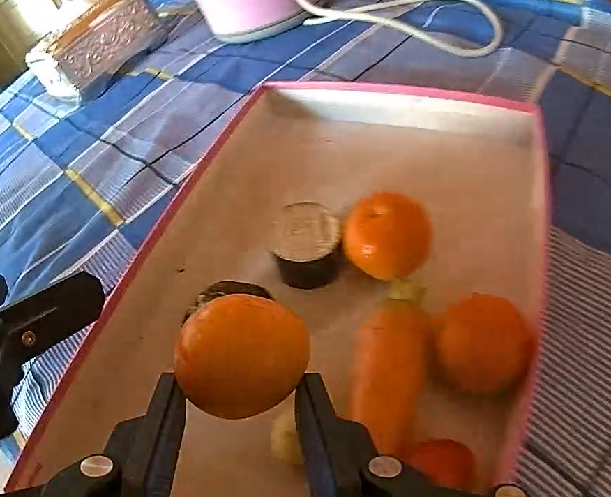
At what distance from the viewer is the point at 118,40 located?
0.48 meters

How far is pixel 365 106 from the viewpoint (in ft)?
0.89

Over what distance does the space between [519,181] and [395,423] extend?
155mm

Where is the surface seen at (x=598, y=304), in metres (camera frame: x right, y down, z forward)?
(0.142, 0.024, 0.170)

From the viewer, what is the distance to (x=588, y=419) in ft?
0.46

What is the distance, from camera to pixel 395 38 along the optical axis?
35.5 centimetres

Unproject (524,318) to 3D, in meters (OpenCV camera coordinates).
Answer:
(0.084, 0.025, 0.147)

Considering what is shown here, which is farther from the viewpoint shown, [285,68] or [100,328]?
[285,68]

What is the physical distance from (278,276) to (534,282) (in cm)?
12.5

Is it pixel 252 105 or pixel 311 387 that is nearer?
pixel 311 387

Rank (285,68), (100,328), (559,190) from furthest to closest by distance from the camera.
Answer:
(285,68) → (559,190) → (100,328)

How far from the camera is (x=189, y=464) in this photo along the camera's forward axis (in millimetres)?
166

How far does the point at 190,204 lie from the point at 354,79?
0.583 ft

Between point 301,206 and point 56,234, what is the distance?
0.21m

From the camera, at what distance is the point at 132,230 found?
0.28m

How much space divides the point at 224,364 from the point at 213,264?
13.8 centimetres

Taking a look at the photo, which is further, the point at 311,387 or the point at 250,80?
the point at 250,80

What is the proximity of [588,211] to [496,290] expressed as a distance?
0.269 feet

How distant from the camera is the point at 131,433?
3.25 inches

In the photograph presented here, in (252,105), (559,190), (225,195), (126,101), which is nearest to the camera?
(559,190)

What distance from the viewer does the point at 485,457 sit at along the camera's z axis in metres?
0.14

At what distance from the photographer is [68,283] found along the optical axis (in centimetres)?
12.7

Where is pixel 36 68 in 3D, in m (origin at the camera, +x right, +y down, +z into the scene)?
(-0.362, -0.259, 0.473)
